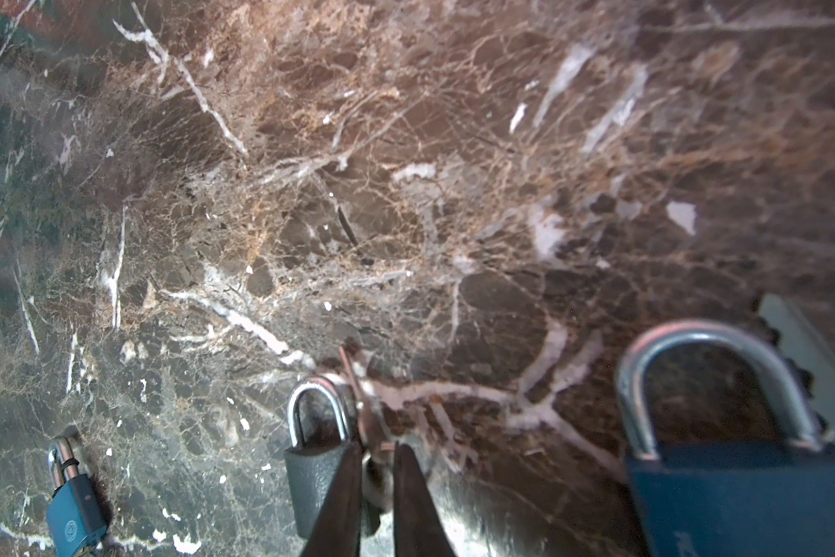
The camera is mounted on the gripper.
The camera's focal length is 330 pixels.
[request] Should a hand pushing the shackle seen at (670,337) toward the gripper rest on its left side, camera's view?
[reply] no
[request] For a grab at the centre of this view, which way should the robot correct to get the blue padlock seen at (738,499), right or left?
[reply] right
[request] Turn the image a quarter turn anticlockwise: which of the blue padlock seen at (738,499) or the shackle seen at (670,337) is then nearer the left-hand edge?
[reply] the shackle
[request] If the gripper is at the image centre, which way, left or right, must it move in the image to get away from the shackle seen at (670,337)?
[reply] left
